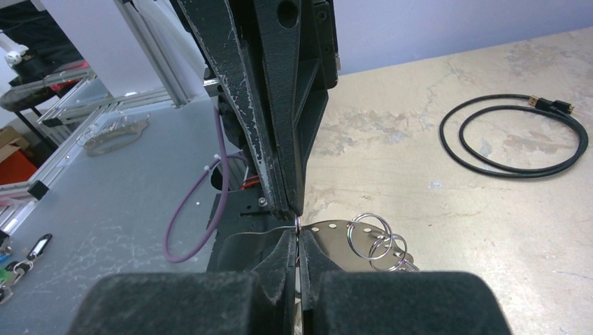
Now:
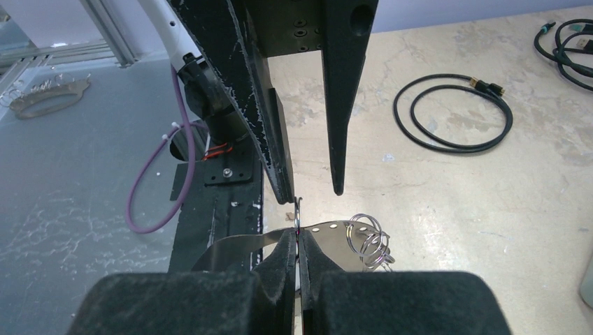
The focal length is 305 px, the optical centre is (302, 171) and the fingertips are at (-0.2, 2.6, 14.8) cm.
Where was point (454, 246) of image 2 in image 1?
[522, 288]
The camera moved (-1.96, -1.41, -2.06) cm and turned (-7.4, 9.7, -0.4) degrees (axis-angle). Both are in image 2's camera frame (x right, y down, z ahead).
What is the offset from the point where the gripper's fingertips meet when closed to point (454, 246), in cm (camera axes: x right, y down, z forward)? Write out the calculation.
Same point in image 1: (522, 288)
Lens distortion: small, but there's too little parallax to triangulate reliably
Depth by eye: about 34.4 cm
Right of the camera: about 17.3 cm
Down from the camera: about 8.6 cm
Offset = (right, down, depth) - fingertips = (17.3, 8.6, 34.4) - (-0.2, 2.6, 14.8) = (17.5, 6.0, 19.6) cm
Between the fingers? no
